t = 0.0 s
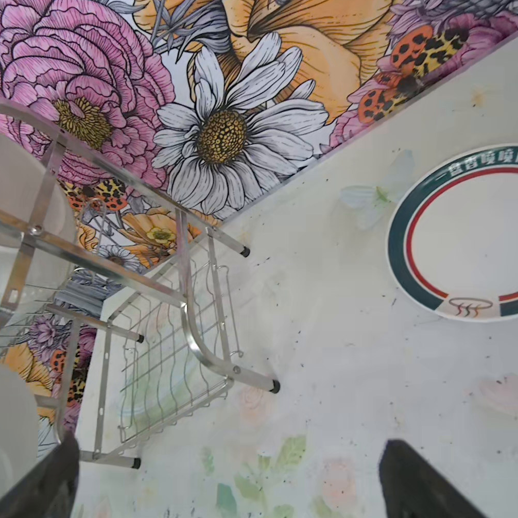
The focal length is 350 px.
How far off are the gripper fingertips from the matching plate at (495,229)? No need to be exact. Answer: ~38 centimeters
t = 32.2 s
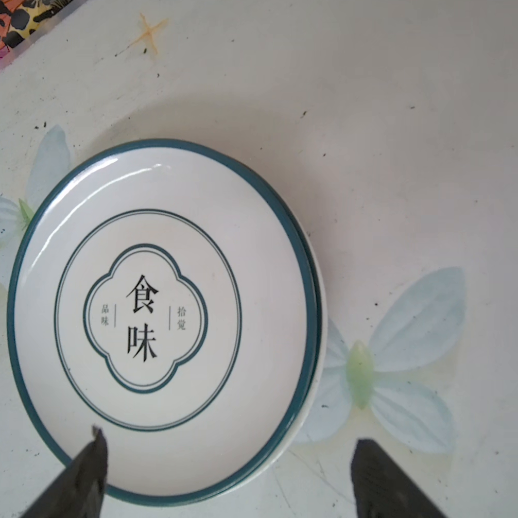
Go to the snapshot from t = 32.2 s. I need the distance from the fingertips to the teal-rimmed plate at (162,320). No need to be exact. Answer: ~11 centimeters
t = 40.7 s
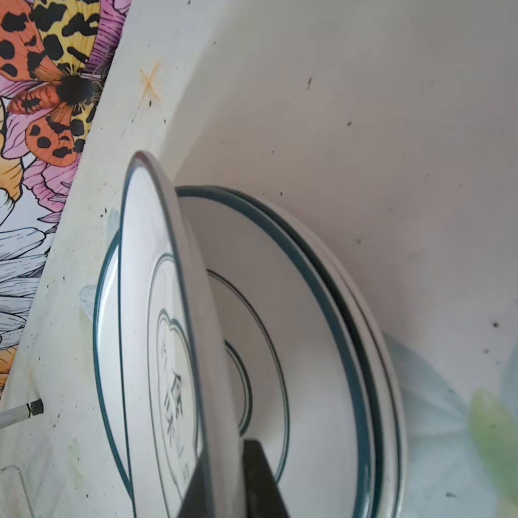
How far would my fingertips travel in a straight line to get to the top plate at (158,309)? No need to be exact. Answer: ~10 centimeters
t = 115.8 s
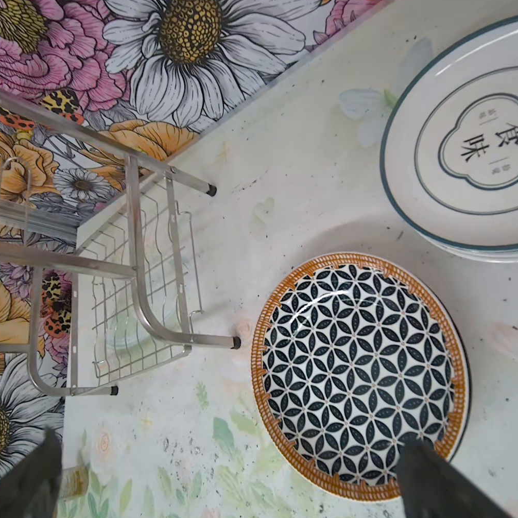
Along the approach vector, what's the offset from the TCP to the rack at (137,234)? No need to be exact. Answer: ~32 centimeters
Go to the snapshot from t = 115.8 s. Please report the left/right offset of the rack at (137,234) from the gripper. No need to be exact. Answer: 10 centimeters left
